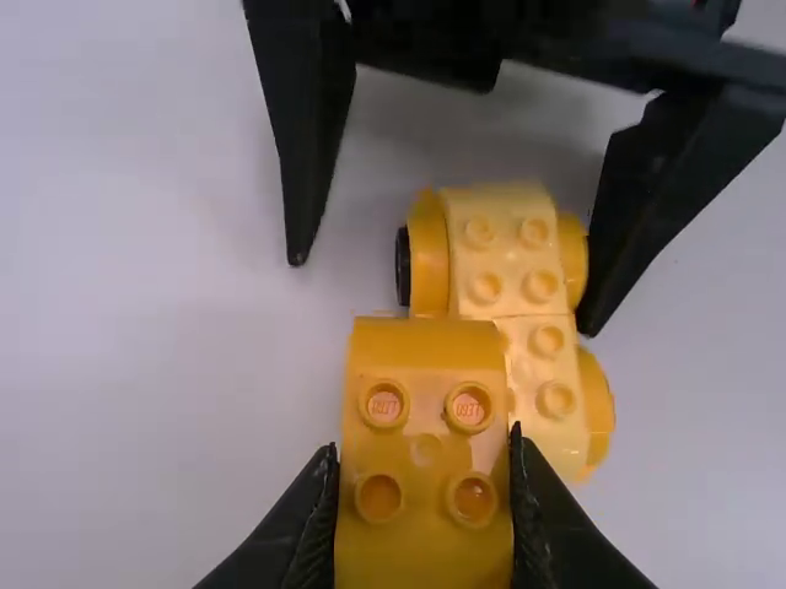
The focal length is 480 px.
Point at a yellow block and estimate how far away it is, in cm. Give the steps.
Position in the image: (424, 503)
Edge pixels: (342, 453), (506, 453)
Size in the image = 506 - 342 = 164 px
Real size: about 3.1 cm
Distance = focal length * real size / size in the image = 480 * 3.1 / 164 = 9.1 cm
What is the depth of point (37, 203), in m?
0.179
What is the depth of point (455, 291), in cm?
14.0
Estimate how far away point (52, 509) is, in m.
0.152
